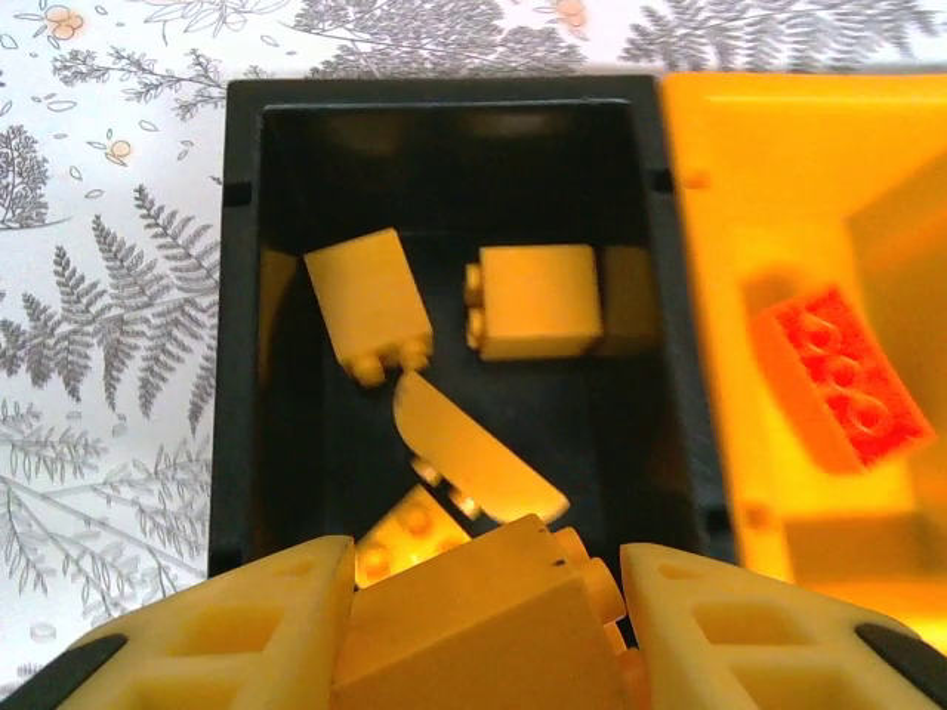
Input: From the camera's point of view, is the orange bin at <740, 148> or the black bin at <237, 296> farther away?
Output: The orange bin.
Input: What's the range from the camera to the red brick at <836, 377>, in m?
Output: 0.206 metres.
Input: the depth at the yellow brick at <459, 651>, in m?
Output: 0.082 metres.
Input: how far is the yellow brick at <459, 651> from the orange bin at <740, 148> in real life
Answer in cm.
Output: 17.1 centimetres.
